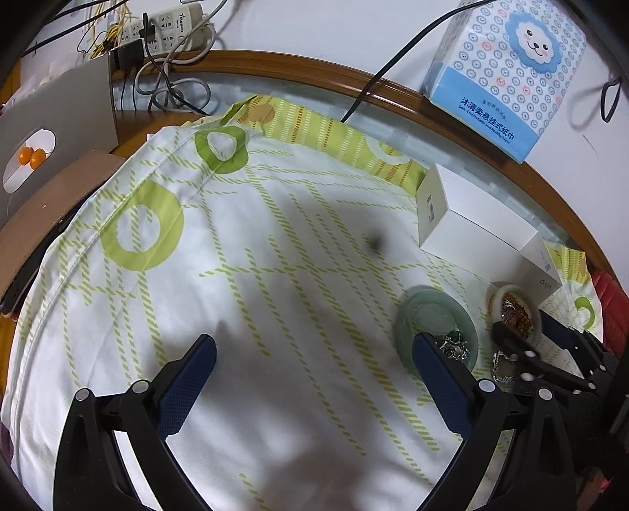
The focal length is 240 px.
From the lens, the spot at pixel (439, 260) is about 8in away.
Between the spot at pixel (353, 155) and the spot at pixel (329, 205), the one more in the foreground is the spot at pixel (329, 205).
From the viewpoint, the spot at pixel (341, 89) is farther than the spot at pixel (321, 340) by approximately 5in.
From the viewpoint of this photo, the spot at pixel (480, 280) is 8in away.
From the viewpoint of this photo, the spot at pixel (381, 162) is 10in away.
